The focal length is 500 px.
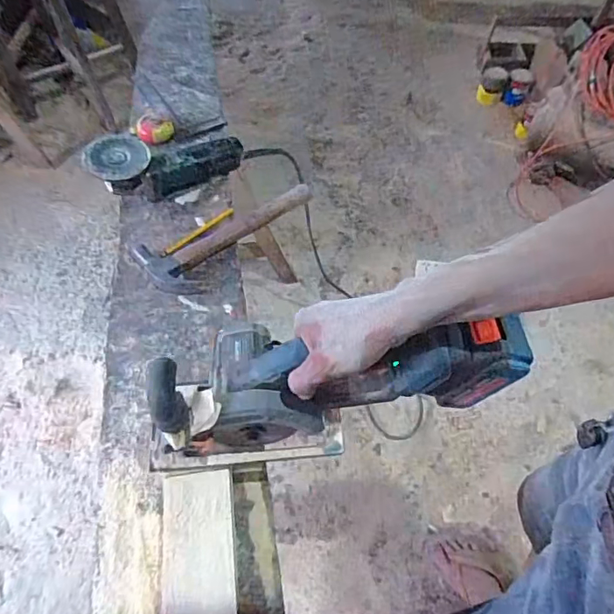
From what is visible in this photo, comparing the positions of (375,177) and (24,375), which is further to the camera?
(375,177)

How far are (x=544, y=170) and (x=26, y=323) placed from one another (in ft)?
6.137

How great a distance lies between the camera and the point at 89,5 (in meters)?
2.027

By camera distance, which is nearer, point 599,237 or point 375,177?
point 599,237

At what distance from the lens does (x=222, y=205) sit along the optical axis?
2.977 ft

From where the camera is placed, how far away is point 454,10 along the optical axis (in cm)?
241.1

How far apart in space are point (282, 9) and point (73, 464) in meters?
2.287

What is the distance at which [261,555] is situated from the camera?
0.609m

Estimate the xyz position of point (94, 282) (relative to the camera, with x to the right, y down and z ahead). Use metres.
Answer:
(-0.673, -0.076, 1.577)

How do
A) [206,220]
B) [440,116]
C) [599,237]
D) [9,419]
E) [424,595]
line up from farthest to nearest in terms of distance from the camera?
[440,116]
[9,419]
[424,595]
[206,220]
[599,237]

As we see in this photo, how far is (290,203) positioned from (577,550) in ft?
2.182

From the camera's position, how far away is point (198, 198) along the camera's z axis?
0.919 m

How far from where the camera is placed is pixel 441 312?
42.0cm

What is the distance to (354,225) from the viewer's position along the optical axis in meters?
1.755

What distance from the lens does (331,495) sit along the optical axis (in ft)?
4.181

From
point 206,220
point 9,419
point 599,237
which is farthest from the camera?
point 9,419

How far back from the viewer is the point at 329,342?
17.84 inches

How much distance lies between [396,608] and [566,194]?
1.512 m

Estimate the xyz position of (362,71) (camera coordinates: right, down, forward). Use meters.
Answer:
(0.246, -1.045, 2.206)

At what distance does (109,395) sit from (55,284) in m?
1.020

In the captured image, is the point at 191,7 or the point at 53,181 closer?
the point at 191,7

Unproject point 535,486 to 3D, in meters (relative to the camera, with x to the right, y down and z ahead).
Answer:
(0.374, 0.294, 0.813)

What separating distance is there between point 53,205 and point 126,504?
1393 millimetres
